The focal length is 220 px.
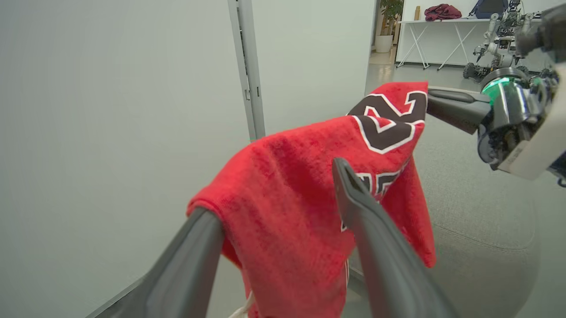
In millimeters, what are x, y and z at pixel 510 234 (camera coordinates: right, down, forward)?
(407, 148, 364)

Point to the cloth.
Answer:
(283, 212)

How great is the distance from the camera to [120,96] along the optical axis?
1.507 ft

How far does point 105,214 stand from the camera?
495mm

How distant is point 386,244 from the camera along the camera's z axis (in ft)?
0.211

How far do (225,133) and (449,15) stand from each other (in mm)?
3851

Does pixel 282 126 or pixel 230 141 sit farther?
pixel 282 126

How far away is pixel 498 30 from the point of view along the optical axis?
2322mm

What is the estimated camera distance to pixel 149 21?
45.9 cm

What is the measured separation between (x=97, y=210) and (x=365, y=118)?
60.8cm

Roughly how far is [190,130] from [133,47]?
23.6 centimetres

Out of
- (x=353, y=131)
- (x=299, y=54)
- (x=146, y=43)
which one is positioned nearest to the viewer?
(x=353, y=131)

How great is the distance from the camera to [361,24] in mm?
1203

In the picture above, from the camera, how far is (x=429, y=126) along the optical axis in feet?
2.220

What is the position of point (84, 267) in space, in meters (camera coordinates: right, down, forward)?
(-0.477, 0.278, 0.487)

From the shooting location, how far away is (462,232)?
38.8 centimetres

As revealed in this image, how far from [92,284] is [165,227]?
207mm

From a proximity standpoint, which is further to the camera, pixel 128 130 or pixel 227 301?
pixel 227 301
